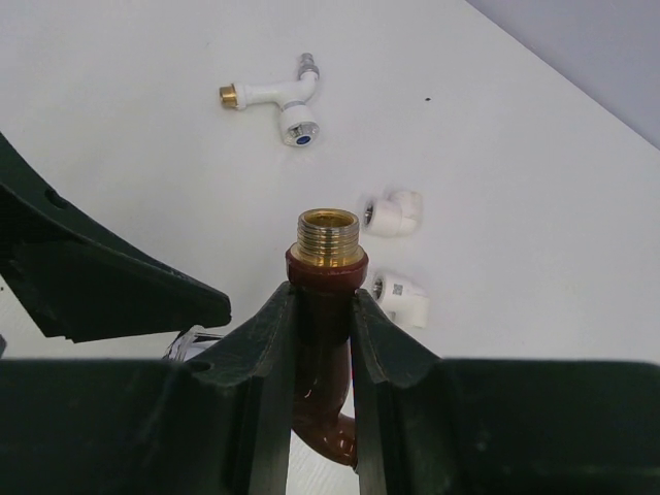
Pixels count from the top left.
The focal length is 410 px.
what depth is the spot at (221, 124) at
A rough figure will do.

16 in

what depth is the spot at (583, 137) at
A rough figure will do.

22 in

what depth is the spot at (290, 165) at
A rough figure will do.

17 in

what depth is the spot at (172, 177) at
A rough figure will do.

15 in

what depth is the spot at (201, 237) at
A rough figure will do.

15 in

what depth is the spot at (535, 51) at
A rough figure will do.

22 in

